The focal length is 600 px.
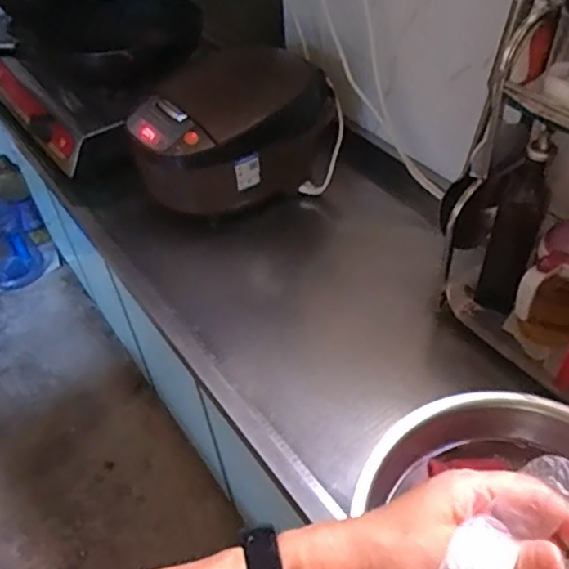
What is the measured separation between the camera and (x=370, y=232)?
1149 millimetres

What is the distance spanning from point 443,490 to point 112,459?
60.58 inches

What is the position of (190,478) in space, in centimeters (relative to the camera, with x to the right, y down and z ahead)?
(-25.8, 53.6, 167.0)

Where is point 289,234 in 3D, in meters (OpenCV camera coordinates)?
(0.010, -0.097, 1.172)

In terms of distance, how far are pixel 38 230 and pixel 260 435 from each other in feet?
6.133

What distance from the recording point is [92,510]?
5.487ft

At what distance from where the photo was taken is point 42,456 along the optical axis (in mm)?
1770

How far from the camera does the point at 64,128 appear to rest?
130.3cm

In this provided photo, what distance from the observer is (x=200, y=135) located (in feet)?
3.272

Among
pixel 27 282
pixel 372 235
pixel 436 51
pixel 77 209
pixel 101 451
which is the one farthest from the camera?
pixel 27 282

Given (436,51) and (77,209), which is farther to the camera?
(77,209)

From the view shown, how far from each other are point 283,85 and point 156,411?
3.678 feet

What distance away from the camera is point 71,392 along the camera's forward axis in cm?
194.6

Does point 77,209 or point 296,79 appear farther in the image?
point 77,209

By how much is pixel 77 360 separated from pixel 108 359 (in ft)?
0.387

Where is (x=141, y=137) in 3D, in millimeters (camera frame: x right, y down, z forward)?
(-240, -247, 1018)

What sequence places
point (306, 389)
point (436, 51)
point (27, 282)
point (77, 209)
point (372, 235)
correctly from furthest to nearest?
point (27, 282) → point (77, 209) → point (372, 235) → point (436, 51) → point (306, 389)

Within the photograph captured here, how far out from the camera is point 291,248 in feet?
3.844

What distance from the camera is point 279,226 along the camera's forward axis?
117.1cm

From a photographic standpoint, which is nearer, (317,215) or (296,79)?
(296,79)

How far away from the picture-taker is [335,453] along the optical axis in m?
0.795

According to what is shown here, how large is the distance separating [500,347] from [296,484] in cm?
35.5

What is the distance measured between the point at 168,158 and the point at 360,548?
823 millimetres
